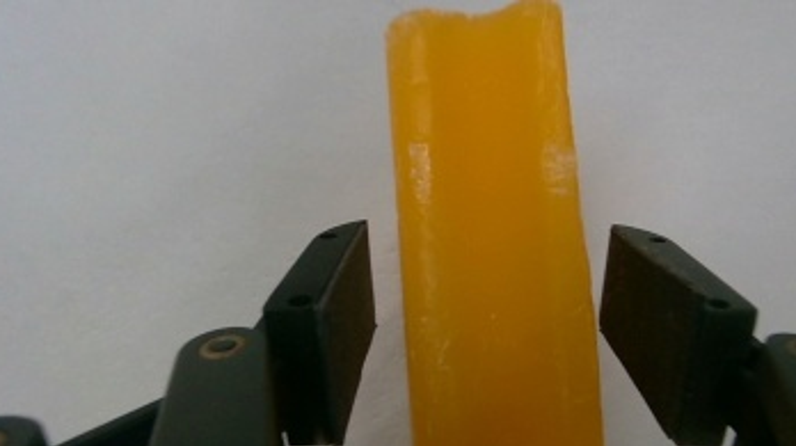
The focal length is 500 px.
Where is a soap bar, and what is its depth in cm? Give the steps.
Location: (499, 328)
Endpoints: (404, 287), (588, 272)
Size in the image = √((588 − 404)² + (287 − 272)²) = 185 px
Real size ≈ 2.8 cm
Depth = focal length × real size ÷ size in the image = 500 × 2.8 ÷ 185 = 7.6 cm
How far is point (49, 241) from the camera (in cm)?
14.8
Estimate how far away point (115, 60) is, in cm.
15.4
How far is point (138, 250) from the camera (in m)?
0.147
